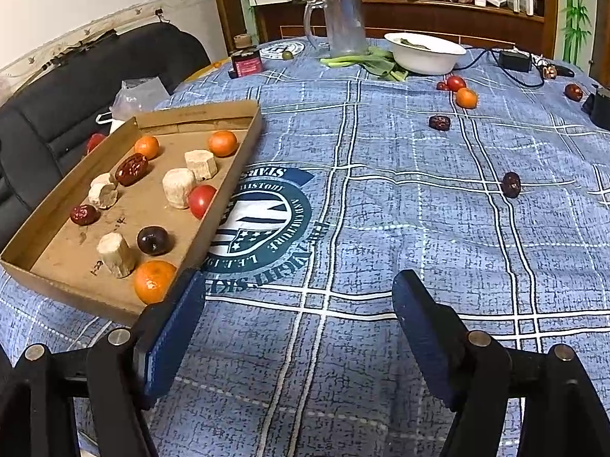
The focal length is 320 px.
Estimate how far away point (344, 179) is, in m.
0.30
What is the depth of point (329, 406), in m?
0.14
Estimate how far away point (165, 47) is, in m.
1.25
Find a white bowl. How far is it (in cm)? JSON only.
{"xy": [424, 53], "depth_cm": 46.1}
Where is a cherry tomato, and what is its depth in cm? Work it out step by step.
Position in the image: (201, 200)
Endpoints: (192, 213), (207, 184)
Size in pixels = √((207 - 192)² + (213 - 184)²) = 33 px
Actual size ≈ 3.0 cm
Distance from the camera = focal length · actual size / size in pixels = 320 · 3.0 / 33 = 29.1 cm
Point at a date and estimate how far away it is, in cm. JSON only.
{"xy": [511, 185], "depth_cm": 24.6}
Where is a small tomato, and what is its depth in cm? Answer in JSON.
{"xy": [455, 84], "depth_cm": 42.9}
